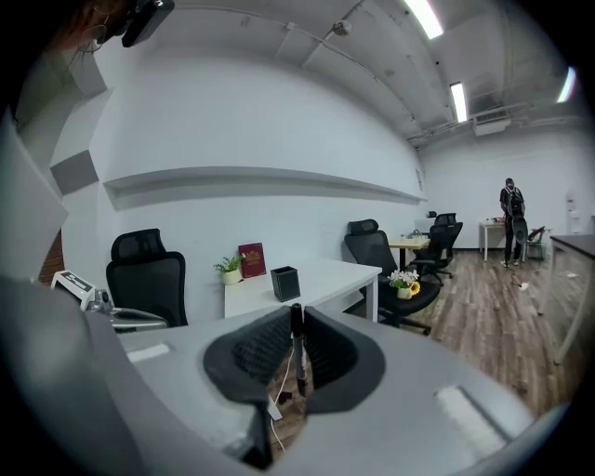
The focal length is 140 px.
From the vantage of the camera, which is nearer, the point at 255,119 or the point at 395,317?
the point at 255,119

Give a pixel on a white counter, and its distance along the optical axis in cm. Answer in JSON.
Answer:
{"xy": [330, 272], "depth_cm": 80.8}

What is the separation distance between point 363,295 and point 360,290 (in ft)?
0.18

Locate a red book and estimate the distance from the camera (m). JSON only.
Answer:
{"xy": [252, 259], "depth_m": 0.912}

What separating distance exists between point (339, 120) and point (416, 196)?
96.03 inches

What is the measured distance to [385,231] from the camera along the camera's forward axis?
6.266ft

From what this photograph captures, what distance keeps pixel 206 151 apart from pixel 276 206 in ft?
2.05

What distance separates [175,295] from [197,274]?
22.2cm

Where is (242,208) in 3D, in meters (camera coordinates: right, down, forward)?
(-0.407, -0.200, 0.951)

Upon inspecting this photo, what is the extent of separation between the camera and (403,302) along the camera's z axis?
78.0 centimetres

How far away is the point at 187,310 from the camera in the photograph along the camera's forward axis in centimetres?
73.1

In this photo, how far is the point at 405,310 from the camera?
72.9cm

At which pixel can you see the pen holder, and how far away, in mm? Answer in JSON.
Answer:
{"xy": [285, 284], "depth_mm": 524}

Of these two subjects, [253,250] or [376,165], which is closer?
[253,250]

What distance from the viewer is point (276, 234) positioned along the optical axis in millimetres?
1077

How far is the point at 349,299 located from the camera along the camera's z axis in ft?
4.87

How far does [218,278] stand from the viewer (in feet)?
2.80

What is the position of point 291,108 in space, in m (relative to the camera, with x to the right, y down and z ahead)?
(-0.070, -1.154, 0.998)

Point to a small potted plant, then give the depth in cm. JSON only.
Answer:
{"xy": [230, 271], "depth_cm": 81.2}

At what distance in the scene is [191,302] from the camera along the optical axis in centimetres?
74.9
